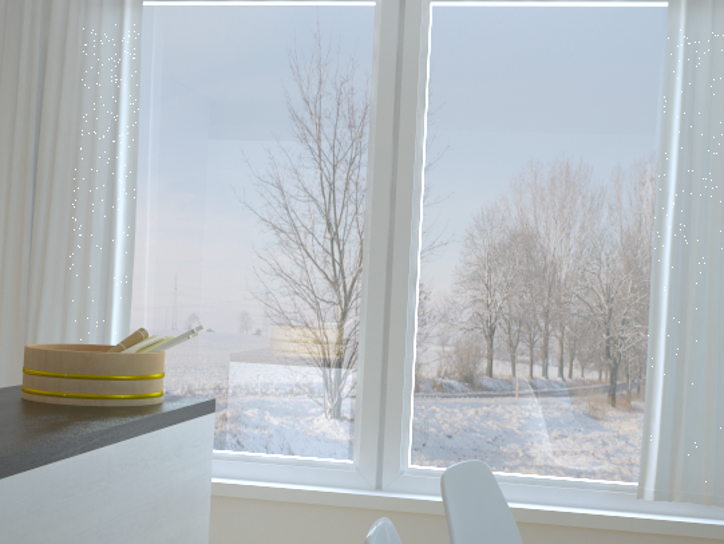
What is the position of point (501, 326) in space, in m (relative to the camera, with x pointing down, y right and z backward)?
(0.20, 0.51, -4.37)

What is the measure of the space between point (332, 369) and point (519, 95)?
1.23 m

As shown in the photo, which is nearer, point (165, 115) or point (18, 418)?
point (18, 418)

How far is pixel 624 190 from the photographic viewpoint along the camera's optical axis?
4313mm

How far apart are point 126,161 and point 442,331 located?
1.36 metres

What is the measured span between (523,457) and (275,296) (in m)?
1.10

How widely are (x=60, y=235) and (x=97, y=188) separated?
23 centimetres

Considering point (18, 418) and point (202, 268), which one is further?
point (202, 268)

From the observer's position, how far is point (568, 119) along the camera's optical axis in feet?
14.3

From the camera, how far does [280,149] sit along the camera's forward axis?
4531 millimetres

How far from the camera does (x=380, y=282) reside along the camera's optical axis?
4.42 m

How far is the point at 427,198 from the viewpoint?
443 centimetres

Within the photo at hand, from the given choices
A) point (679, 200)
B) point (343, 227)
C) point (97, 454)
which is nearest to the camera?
point (97, 454)

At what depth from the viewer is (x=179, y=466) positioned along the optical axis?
3096 millimetres

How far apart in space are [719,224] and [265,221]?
5.42 ft

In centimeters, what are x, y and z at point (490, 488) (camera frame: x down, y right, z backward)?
(51, 30, -280)

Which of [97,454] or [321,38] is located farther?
[321,38]

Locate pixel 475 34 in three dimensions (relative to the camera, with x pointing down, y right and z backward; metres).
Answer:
(-0.88, 0.42, -4.42)

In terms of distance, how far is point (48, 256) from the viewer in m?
4.45

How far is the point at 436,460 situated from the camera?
14.4 feet

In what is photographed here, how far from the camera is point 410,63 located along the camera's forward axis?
4421mm

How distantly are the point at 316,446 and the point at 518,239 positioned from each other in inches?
42.7

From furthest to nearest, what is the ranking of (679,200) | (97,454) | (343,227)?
(343,227) → (679,200) → (97,454)
